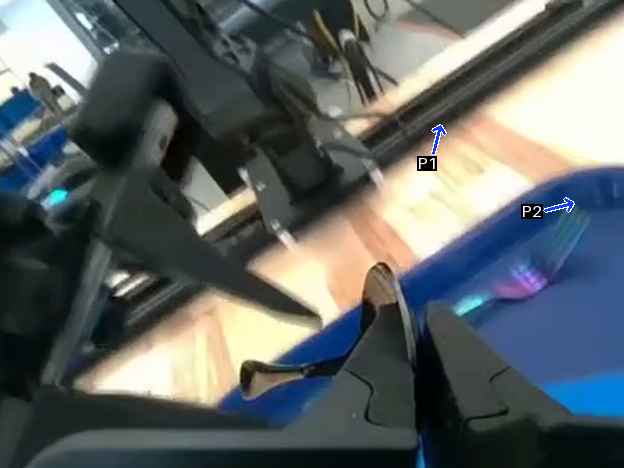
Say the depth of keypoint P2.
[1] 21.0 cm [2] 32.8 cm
2
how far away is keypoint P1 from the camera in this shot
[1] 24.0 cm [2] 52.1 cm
2
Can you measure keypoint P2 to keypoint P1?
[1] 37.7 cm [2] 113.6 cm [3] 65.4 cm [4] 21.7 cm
4
